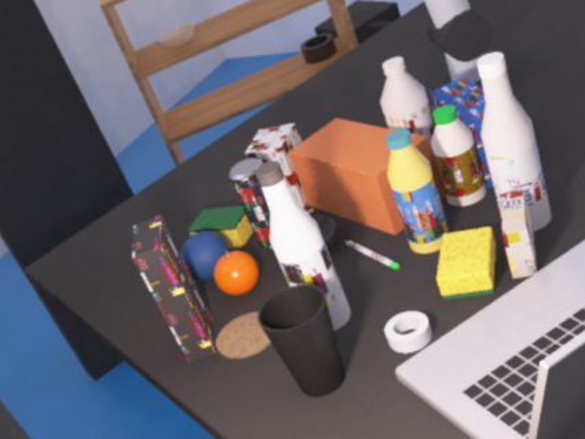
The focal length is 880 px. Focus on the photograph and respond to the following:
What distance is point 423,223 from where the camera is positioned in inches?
45.47

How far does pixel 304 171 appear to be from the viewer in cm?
133.7

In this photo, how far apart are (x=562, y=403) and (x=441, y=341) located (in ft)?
0.91

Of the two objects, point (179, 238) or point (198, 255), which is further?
point (179, 238)

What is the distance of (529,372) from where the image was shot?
36.20 inches

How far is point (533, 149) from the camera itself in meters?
1.09

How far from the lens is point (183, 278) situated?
112.4 centimetres

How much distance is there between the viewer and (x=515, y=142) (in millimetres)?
1077

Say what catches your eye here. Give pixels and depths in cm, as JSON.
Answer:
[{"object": "box", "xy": [354, 172], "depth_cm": 122.8}, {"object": "ball", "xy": [204, 253], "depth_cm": 125.8}, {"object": "sponge", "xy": [467, 263], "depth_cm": 107.5}, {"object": "coaster", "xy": [242, 337], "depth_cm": 115.1}]

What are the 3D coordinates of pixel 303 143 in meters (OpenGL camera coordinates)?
(0.016, 0.114, -1.348)

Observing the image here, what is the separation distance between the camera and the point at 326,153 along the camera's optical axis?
129.5cm

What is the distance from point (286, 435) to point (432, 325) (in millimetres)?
223

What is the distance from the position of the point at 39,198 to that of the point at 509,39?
129.5 centimetres

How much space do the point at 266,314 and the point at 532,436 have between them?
0.35 meters

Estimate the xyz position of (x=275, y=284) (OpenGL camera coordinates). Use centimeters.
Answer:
(-2.3, -9.2, -123.9)

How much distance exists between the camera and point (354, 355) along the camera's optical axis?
105.3cm
